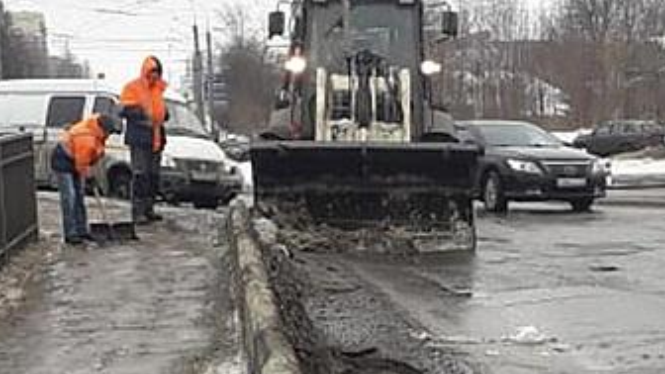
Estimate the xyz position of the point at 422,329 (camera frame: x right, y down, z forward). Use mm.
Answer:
(646, 1023, 9604)

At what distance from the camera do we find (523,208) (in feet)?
76.3

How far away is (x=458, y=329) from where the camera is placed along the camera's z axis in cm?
966

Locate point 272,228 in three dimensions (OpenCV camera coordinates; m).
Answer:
(-0.64, 0.44, 14.36)

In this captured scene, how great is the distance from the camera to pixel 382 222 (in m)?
14.9

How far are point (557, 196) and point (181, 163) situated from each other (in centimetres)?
612

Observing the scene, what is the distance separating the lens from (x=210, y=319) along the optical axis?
31.2ft

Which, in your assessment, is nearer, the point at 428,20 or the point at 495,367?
the point at 495,367

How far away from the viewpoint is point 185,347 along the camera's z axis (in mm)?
8472

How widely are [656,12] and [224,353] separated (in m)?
74.1

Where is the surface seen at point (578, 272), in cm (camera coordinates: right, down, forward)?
(244, 84, 1320)

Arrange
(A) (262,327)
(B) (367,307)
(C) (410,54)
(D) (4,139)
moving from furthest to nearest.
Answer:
1. (C) (410,54)
2. (D) (4,139)
3. (B) (367,307)
4. (A) (262,327)

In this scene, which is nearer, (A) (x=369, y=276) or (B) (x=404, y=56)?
(A) (x=369, y=276)

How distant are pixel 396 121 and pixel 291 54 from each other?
5.77 feet

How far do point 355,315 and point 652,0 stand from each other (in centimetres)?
7250

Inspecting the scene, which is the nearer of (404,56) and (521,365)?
(521,365)

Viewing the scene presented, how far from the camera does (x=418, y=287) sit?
11823 mm

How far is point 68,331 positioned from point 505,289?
4.25 m

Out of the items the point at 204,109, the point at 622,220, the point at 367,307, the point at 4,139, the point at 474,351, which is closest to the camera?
the point at 474,351

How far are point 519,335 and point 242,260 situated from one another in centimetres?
226

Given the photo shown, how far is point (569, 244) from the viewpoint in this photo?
637 inches

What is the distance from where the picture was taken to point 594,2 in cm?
7897

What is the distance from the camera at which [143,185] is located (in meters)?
15.8
